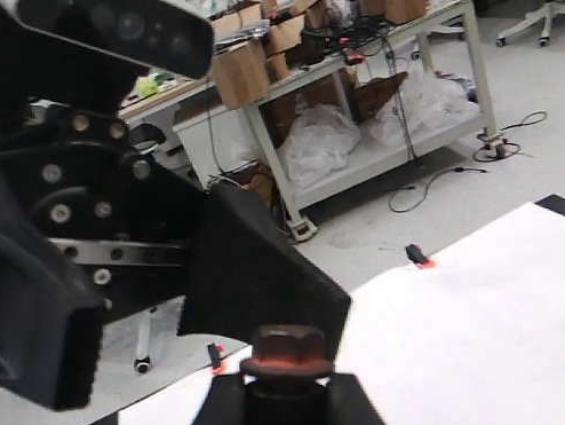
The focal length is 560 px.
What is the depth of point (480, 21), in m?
4.57
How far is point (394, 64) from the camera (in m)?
3.06
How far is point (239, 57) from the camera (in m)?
2.17
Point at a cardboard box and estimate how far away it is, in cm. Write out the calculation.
Pixel: (239, 68)
Opposite edges: (232, 48), (252, 101)
Size in pixels = √((252 - 232)² + (101 - 48)²) = 57 px
True size ≈ 21.4 cm
Distance = focal length · true size / size in pixels = 560 · 21.4 / 57 = 210.2 cm
